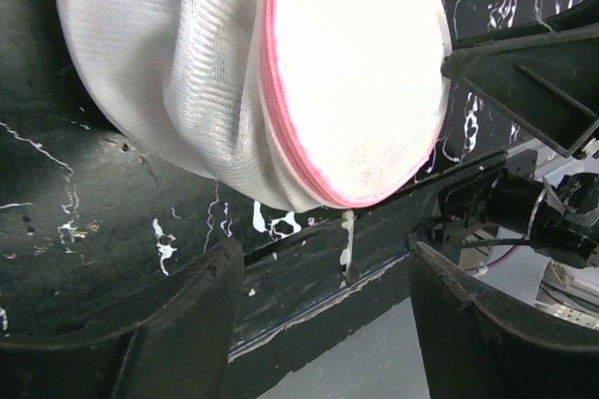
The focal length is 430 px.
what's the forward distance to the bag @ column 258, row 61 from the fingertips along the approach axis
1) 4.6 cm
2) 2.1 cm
1)
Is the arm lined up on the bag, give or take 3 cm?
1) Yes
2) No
2)
